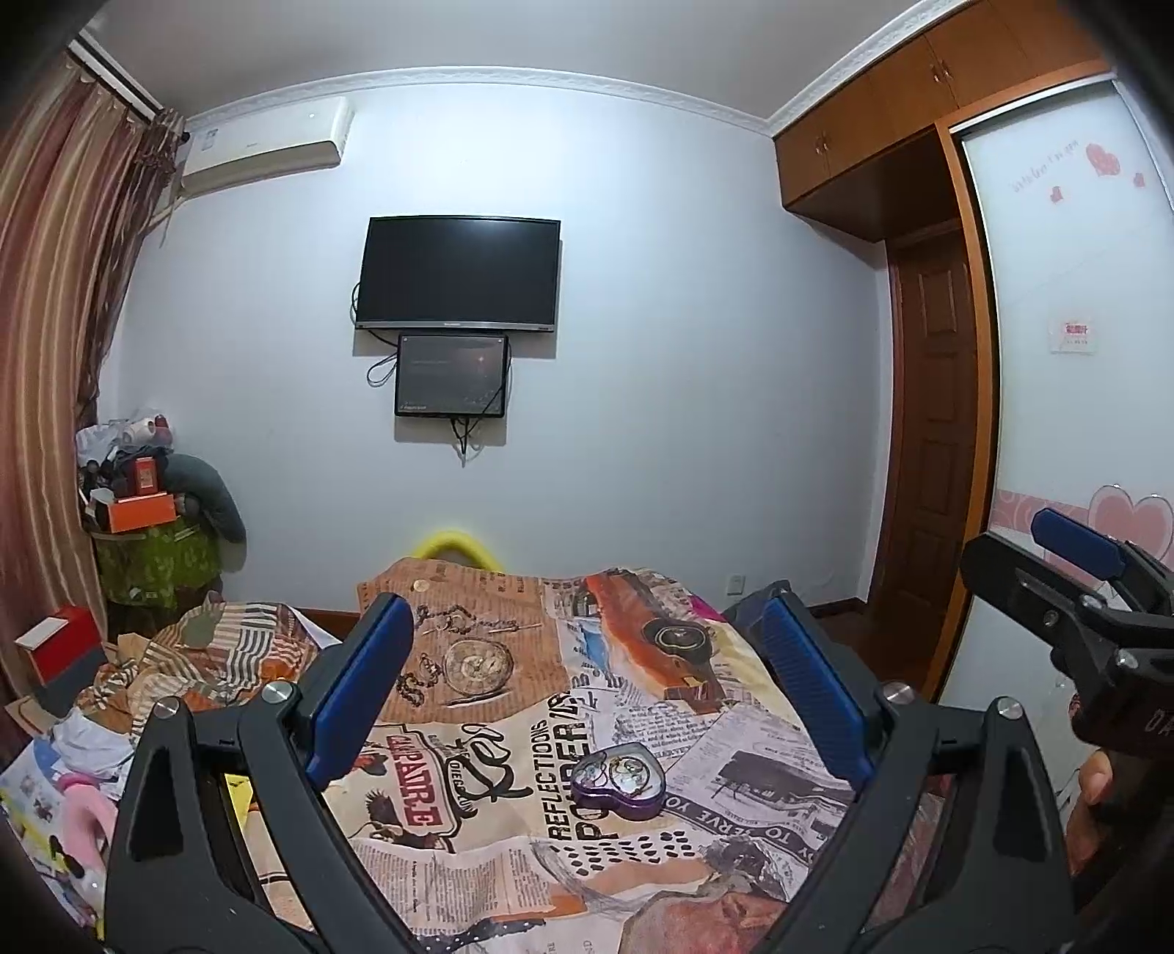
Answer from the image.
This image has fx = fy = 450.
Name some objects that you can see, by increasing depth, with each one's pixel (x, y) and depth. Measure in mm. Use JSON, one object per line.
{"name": "patterned blanket", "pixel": [456, 804], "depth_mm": 370}
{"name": "purple heart-shaped tin", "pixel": [626, 780], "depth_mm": 398}
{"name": "black flat-screen television", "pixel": [434, 272], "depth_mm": 1403}
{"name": "black small monitor", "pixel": [438, 375], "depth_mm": 1458}
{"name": "brown wooden door", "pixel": [803, 166], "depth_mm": 1511}
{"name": "brown wooden door", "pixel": [935, 381], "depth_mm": 1597}
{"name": "yellow curved object", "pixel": [463, 543], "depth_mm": 1600}

